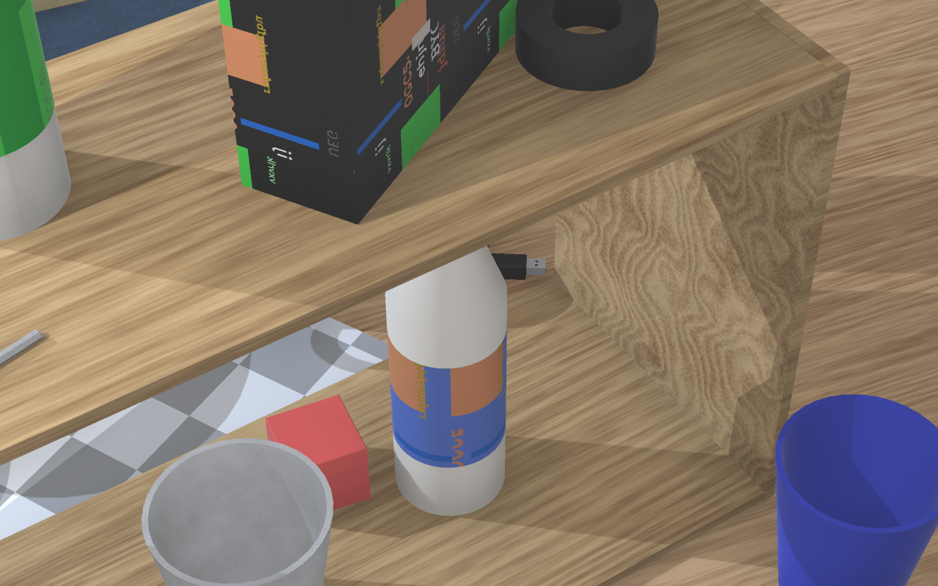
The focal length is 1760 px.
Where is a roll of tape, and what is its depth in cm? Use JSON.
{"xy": [585, 52], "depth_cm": 73.5}
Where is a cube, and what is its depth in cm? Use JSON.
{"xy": [327, 446], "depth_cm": 92.1}
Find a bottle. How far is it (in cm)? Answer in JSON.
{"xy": [449, 384], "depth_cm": 86.8}
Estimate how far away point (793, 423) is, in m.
0.865
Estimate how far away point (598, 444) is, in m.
0.976
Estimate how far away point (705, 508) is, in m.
0.943
